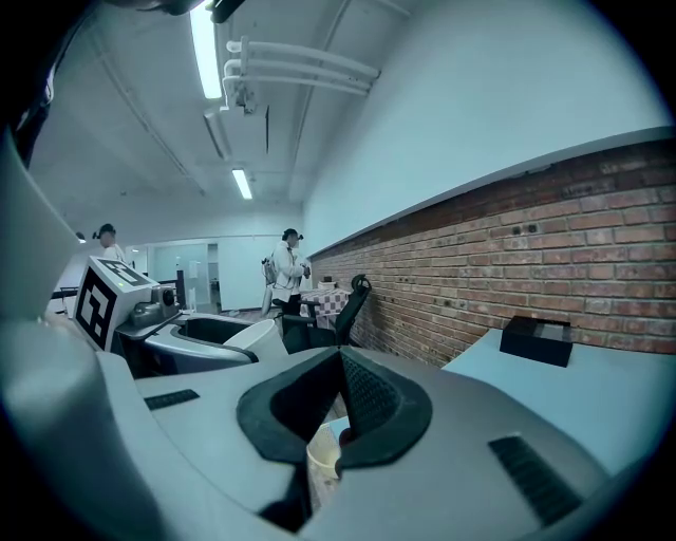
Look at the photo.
nearer the camera, the spot at pixel [465, 165] or the spot at pixel [407, 302]:
The spot at pixel [465, 165].
the spot at pixel [255, 153] range from camera:
2.24 metres.
the spot at pixel [322, 190] to the spot at pixel [314, 191] dist:
0.70 metres.
the spot at pixel [382, 161] distance from viewpoint:
1.05 metres.
3D distance between the spot at pixel [255, 153] and the spot at pixel [407, 302]:
3.22 metres.
the spot at pixel [247, 167] camera depth:
2.57 metres.
the spot at pixel [322, 190] distance to camera:
2.52 metres.
